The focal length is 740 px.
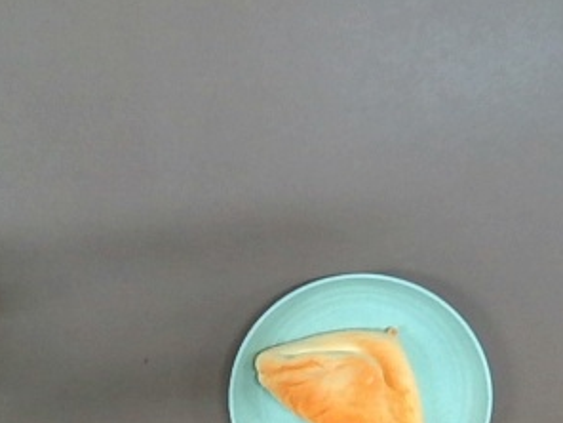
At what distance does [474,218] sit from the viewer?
21.32 inches

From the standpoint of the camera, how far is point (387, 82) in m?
0.54

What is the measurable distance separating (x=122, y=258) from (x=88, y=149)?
8.3 cm

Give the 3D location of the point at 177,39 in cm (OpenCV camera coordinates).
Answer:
(-7.2, -12.1, 55.0)

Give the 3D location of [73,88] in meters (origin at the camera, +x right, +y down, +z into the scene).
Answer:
(-0.149, -0.087, 0.561)

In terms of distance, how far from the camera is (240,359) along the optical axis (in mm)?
552

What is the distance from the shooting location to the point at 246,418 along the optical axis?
1.824 feet

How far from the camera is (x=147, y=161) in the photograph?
0.56 meters

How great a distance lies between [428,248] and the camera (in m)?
0.55

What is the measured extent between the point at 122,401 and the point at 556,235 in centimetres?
36.1

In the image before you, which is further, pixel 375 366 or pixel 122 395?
pixel 122 395

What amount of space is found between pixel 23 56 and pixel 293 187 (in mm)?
214

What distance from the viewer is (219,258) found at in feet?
1.85

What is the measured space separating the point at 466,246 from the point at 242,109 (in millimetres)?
194

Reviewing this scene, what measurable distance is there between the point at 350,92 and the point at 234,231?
0.13 meters

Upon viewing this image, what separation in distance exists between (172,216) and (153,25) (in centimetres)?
13.6

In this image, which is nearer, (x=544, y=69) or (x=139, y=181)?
(x=544, y=69)

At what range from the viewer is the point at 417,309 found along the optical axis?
542 mm

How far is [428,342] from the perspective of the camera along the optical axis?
0.54m

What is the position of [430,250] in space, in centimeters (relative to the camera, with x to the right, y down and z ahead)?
(11.3, 3.0, 54.7)

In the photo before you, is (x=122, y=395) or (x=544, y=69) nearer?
(x=544, y=69)
